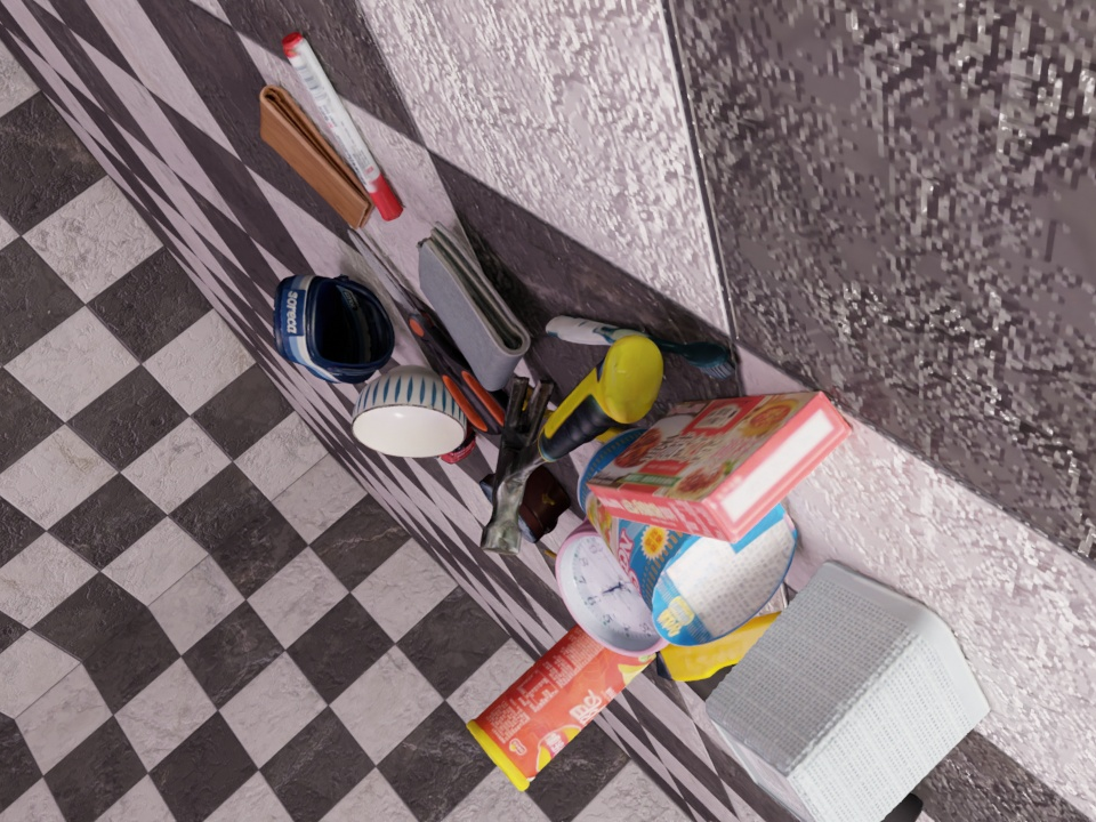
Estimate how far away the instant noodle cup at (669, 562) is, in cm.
61.7
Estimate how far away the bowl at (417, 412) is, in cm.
107.8
